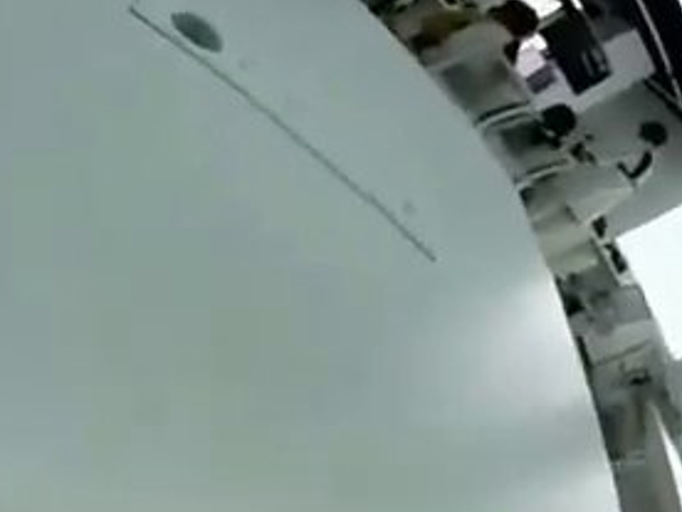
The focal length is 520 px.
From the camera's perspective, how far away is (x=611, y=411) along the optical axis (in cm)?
417.8

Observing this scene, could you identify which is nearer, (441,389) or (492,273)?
(441,389)

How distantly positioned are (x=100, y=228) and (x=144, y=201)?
29 millimetres

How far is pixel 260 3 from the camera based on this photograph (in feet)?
1.447

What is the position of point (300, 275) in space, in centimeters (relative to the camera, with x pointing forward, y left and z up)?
(25.7, 2.0, -1.0)

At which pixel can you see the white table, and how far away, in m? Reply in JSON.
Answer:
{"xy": [156, 288], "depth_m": 0.181}

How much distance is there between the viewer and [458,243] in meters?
0.495

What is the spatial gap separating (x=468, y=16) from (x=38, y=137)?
2492mm

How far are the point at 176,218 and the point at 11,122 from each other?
81mm

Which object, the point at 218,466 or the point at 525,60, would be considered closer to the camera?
the point at 218,466

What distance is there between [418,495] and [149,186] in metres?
0.191

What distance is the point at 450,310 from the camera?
1.291 feet

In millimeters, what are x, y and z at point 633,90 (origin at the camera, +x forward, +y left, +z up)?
(6126, -3882, 2488)

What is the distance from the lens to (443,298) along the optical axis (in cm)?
39.2

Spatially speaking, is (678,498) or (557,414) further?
(678,498)

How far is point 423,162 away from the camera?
21.51 inches

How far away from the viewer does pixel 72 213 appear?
0.551 feet

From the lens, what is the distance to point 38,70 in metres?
0.189
